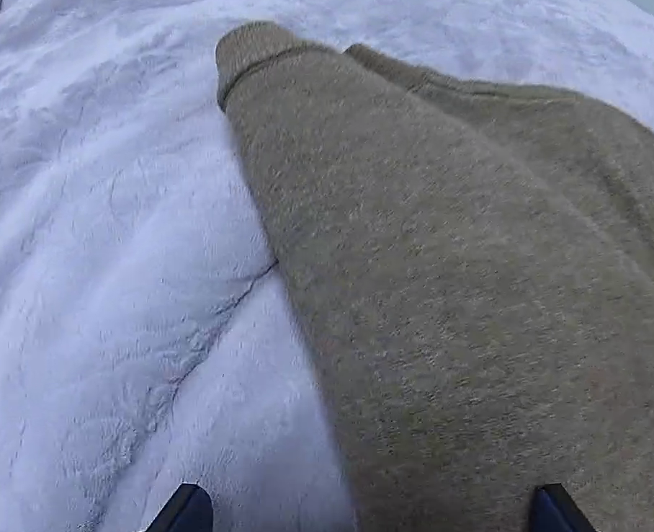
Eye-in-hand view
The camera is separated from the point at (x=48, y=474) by 10.0 cm.
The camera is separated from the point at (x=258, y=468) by 11.0 cm.
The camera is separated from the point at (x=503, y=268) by 11.6 cm.
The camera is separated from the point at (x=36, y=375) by 11.3 cm.
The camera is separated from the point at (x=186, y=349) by 12.3 cm.
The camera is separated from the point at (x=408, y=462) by 9.8 cm.
